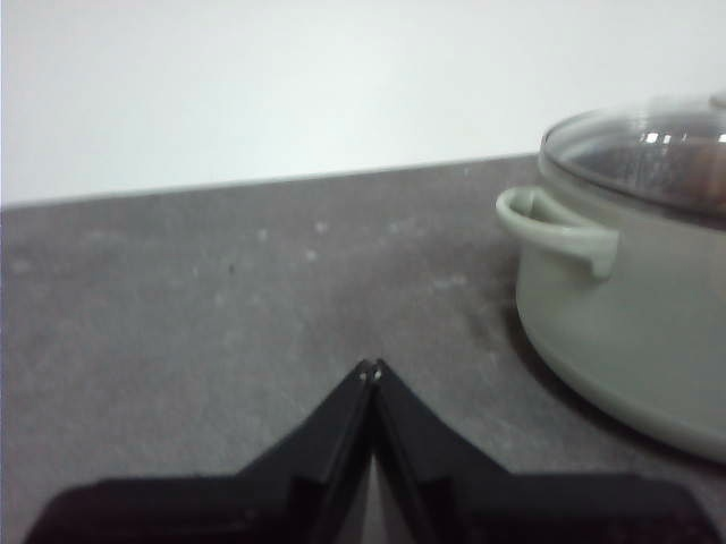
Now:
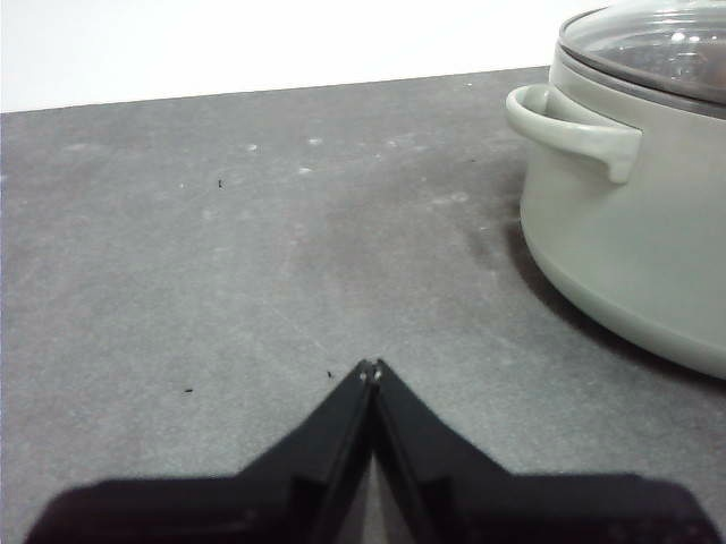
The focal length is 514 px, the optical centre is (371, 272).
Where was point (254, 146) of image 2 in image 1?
[264, 233]
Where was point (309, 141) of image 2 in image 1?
[316, 227]
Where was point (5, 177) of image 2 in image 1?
[27, 265]
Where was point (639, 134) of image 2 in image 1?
[617, 234]
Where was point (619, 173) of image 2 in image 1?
[601, 270]
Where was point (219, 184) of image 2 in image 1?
[231, 269]
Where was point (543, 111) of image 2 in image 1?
[530, 212]
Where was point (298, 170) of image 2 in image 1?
[306, 255]
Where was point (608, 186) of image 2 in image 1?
[592, 281]
